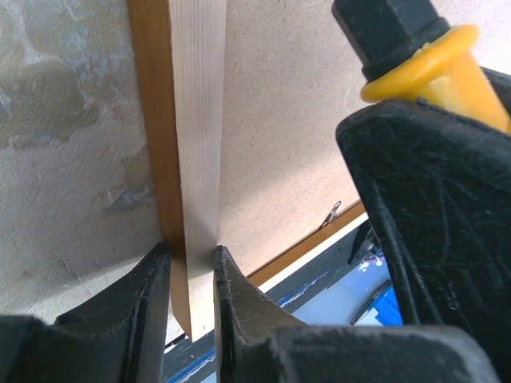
Check the distance from my fingertips to the screwdriver located at [420, 65]. [cm]
about 11 centimeters
